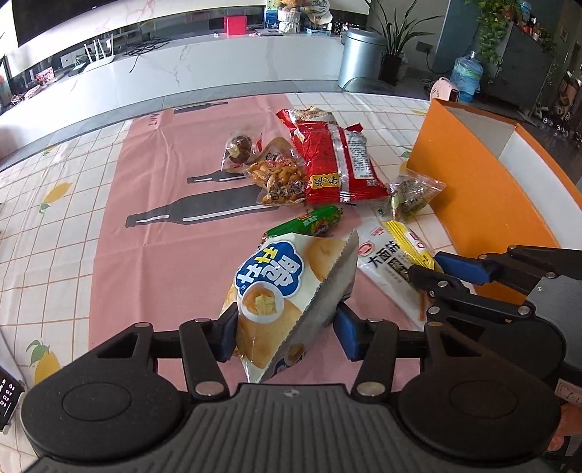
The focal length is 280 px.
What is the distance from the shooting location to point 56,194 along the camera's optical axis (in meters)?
0.296

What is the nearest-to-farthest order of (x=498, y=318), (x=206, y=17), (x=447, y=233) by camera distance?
1. (x=498, y=318)
2. (x=447, y=233)
3. (x=206, y=17)

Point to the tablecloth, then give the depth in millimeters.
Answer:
(143, 255), 248 millimeters

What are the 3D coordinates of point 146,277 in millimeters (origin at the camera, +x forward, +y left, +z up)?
(235, 138, -38)

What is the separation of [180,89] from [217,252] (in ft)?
5.049

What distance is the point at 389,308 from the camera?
0.771ft

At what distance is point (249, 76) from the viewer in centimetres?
145.3

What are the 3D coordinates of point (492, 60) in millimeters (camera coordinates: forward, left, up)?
(1597, -1834, 1626)

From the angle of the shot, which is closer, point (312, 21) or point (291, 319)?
point (291, 319)

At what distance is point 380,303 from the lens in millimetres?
238

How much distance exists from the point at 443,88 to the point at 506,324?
6.139 feet

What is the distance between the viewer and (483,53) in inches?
63.36

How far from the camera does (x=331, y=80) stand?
1.612m

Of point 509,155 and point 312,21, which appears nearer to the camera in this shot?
point 509,155

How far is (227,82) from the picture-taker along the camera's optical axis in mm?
1437

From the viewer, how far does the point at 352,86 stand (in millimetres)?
1497

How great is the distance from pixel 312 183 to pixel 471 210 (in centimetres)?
17.8

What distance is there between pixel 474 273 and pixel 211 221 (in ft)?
0.818
